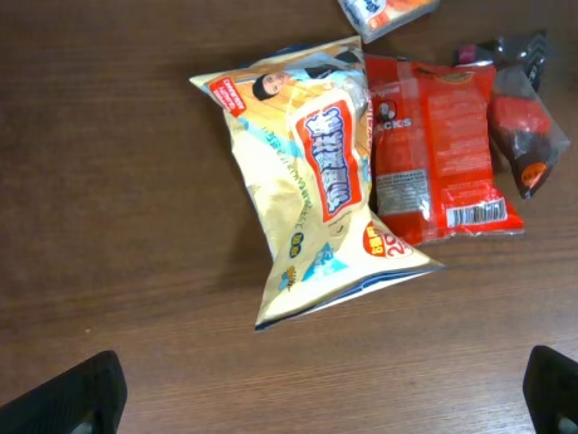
Would the packet at 529,137 have to move leftward in the picture to reach its centre? -> Yes
Cropping away the half of the image without the packet at 529,137, which half would be kept, right or left? -> Right
